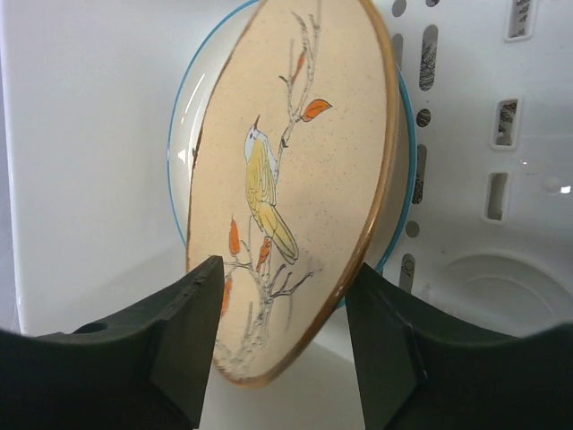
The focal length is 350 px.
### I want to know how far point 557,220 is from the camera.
Estimated at 0.141 m.

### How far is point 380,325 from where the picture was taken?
Looks like 0.090 m.

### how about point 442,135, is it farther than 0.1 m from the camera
Yes

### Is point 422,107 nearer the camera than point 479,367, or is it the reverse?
Point 479,367 is in front.

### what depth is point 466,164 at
0.164 m, roughly.

